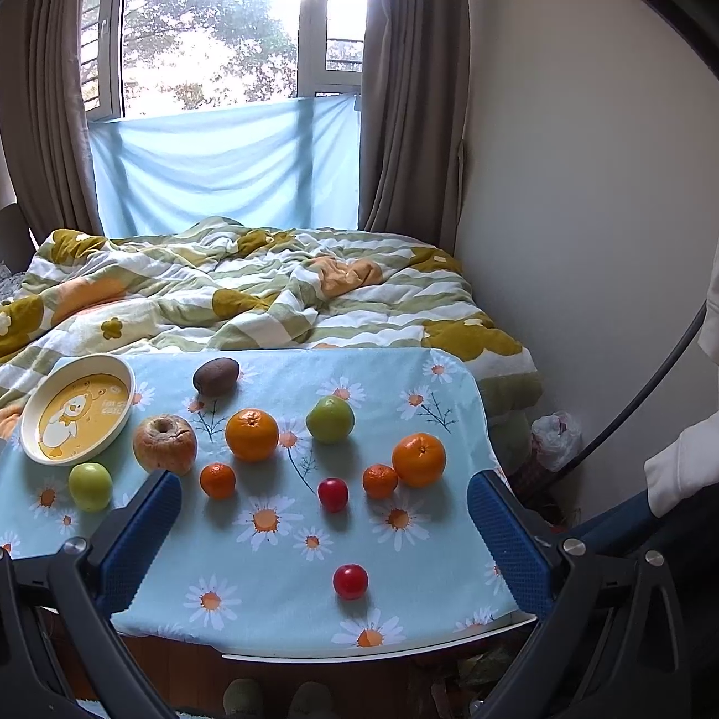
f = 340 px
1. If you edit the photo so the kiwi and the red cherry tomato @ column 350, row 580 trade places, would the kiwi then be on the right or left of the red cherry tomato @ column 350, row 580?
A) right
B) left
A) right
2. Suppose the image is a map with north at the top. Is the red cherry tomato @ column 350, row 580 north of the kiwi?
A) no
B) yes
A) no
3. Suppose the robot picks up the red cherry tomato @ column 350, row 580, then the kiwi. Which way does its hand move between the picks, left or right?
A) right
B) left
B) left
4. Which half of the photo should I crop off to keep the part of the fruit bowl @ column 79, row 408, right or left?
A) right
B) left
A) right
